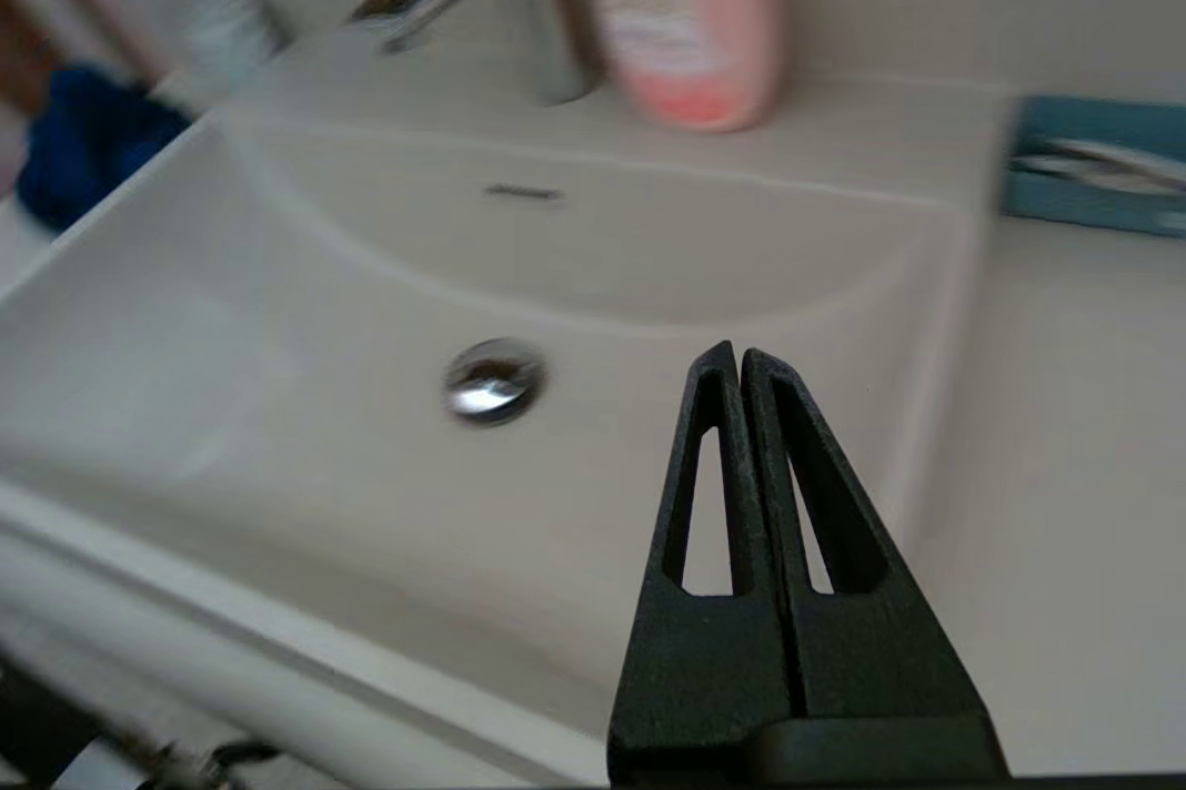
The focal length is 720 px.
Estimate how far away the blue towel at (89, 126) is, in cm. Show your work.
Physical size ≈ 12.2 cm
Edge pixels: (16, 188), (134, 89)
Size in pixels = √((134 - 16)² + (188 - 89)²) = 154 px
Depth = focal length × physical size / size in pixels = 720 × 12.2 / 154 = 57.0 cm
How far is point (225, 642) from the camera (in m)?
0.346
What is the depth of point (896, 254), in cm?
39.1
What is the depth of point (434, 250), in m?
0.562
